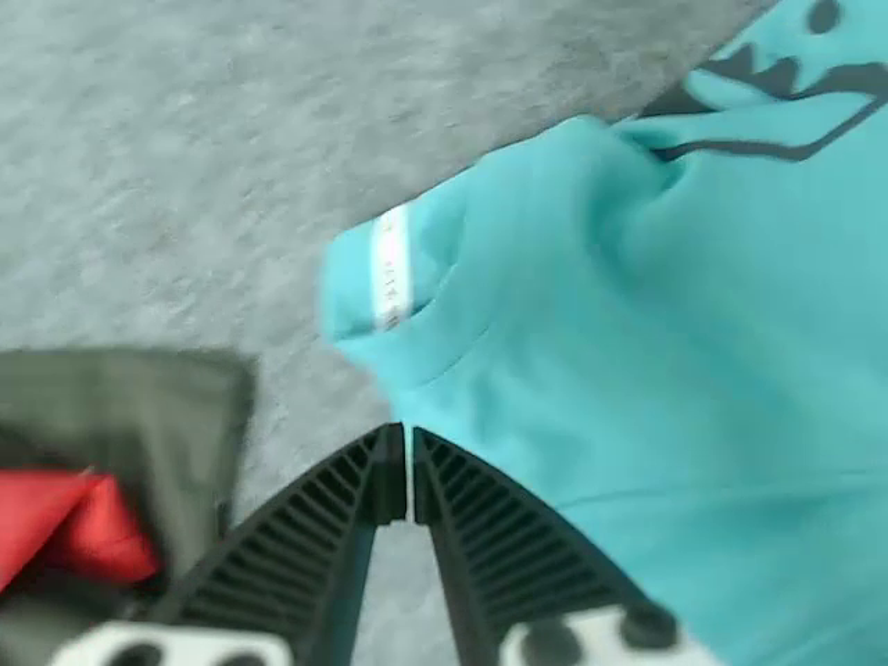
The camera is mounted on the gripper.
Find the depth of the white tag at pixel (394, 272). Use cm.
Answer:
The depth is 20.3 cm.
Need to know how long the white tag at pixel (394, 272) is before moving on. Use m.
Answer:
0.039 m end to end.
